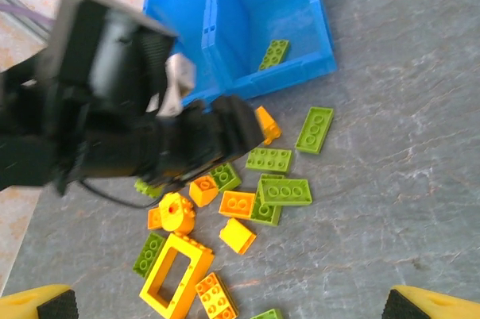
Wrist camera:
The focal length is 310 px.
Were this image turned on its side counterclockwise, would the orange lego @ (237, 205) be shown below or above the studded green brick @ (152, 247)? Above
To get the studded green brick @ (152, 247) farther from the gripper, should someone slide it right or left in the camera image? Left
